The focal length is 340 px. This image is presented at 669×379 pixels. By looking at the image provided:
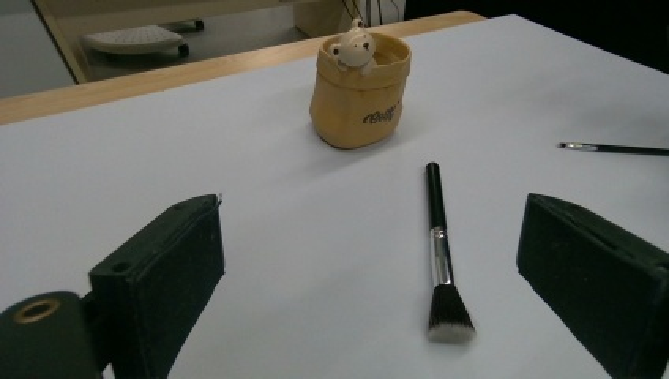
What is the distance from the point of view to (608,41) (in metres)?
1.041

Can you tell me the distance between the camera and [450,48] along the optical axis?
489 millimetres

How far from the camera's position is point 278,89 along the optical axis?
38.0 cm

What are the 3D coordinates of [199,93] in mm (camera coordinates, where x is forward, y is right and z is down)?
(366, -146, -103)

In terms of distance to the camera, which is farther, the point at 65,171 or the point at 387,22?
the point at 387,22

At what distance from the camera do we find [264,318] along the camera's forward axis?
196mm

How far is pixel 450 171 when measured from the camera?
297 mm

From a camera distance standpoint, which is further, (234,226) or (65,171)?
(65,171)

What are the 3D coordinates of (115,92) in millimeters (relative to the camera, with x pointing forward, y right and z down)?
(390, -251, -112)

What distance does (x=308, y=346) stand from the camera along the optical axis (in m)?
0.187

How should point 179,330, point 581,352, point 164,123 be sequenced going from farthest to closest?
point 164,123, point 581,352, point 179,330

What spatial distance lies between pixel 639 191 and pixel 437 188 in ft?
0.601

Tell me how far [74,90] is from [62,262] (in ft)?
0.863

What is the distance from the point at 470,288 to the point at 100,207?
26.4cm

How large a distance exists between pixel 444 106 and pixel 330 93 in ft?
0.508

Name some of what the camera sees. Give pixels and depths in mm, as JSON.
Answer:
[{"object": "tan cup", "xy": [360, 86], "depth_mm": 265}, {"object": "makeup brush", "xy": [437, 253], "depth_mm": 225}]

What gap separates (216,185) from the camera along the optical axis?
27.0 centimetres

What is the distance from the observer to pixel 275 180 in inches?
10.91
